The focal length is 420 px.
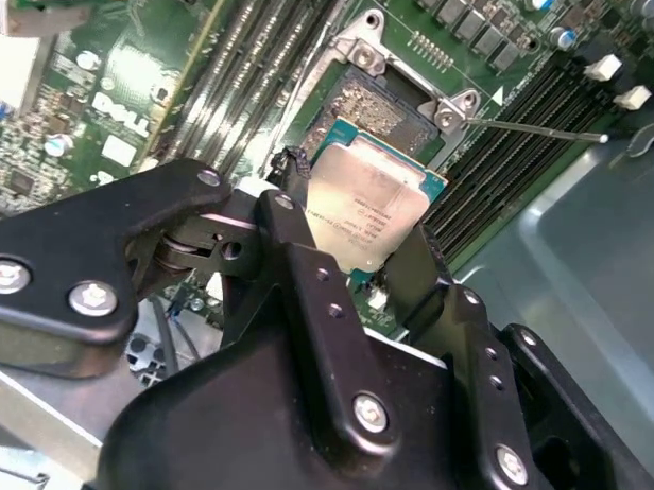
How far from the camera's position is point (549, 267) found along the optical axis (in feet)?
0.629

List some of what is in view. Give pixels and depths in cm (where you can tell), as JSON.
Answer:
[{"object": "cpu", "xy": [373, 206], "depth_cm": 15.0}, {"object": "thin retention lever", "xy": [527, 127]}, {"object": "open socket", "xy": [373, 100], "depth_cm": 18.9}]

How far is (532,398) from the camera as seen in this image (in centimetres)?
10.6

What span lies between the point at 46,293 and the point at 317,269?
0.160 feet

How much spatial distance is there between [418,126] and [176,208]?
137mm

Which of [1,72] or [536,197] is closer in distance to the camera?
[1,72]

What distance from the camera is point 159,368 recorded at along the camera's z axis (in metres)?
0.282

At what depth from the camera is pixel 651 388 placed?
133 mm

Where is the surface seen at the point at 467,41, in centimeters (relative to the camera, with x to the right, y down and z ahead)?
(6.0, -8.6, 17.7)

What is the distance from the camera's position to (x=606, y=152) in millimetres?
198

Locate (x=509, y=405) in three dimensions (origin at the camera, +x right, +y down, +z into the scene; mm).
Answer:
(36, 32, 84)

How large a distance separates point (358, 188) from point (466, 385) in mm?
79

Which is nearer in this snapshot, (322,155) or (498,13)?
(322,155)

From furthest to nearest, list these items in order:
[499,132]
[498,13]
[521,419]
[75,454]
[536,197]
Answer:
[536,197], [499,132], [498,13], [521,419], [75,454]

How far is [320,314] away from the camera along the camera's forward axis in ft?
0.255

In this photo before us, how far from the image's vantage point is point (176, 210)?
0.092 m

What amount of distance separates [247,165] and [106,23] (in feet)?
0.274

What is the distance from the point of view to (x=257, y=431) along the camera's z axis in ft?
0.199
